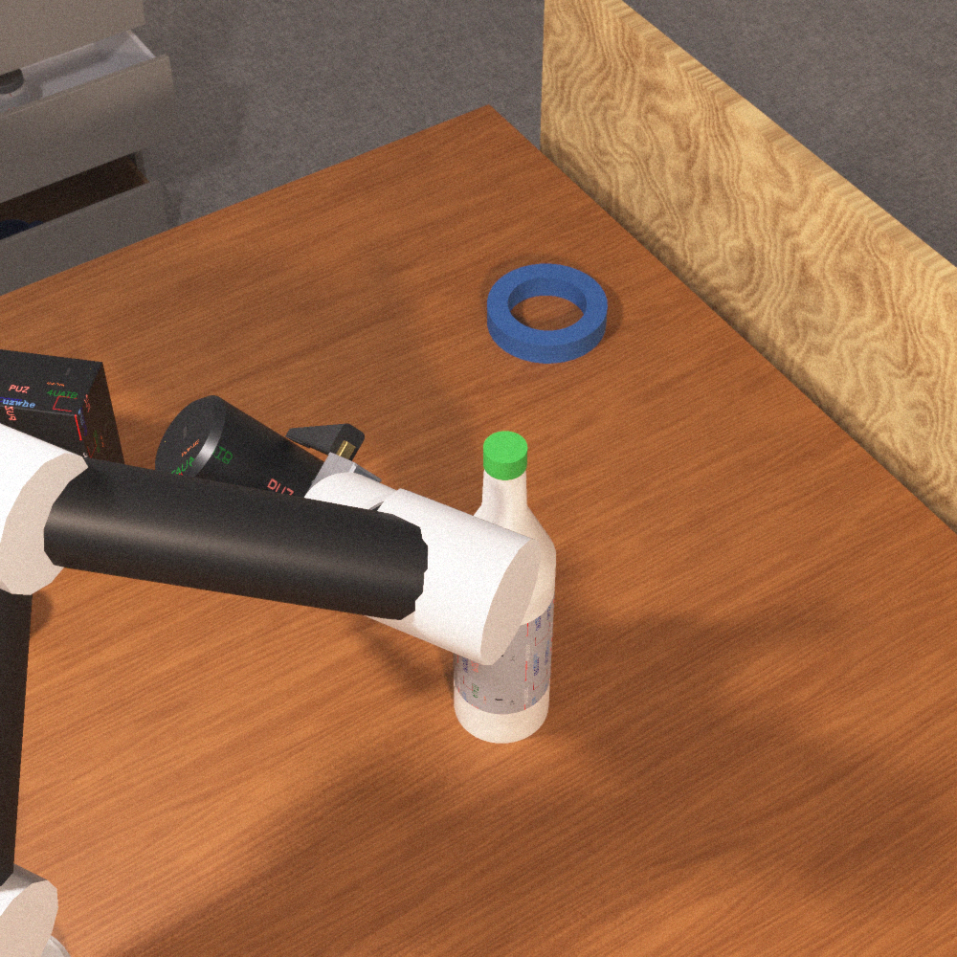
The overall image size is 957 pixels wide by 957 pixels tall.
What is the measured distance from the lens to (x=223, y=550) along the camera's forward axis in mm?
1018

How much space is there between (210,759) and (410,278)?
1.903 feet

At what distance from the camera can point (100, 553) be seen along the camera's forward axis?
0.997 meters

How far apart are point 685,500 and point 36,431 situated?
0.559 meters

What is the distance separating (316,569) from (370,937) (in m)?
0.372

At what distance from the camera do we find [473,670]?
4.388 feet

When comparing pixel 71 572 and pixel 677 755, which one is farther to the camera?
pixel 71 572

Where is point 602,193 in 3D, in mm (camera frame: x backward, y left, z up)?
(-1987, -139, 319)

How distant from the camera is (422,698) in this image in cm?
142.7

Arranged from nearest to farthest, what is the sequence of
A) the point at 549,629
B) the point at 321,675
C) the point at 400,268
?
the point at 549,629 < the point at 321,675 < the point at 400,268

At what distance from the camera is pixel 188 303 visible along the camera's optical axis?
1740 millimetres

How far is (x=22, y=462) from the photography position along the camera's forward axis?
3.134 feet

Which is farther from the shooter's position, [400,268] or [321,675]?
[400,268]

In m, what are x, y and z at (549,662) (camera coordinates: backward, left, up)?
(-1.364, -0.055, -0.142)

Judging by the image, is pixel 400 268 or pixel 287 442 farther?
pixel 400 268

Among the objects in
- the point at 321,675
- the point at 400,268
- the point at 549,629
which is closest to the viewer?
the point at 549,629

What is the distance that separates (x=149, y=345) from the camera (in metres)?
1.700

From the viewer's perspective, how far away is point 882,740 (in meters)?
1.400

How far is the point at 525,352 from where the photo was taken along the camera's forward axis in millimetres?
1679

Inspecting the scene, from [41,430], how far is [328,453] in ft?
0.981

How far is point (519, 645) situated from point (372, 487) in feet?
0.661

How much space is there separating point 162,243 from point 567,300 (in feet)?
1.370

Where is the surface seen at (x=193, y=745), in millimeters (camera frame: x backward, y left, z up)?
(-1397, 224, -210)
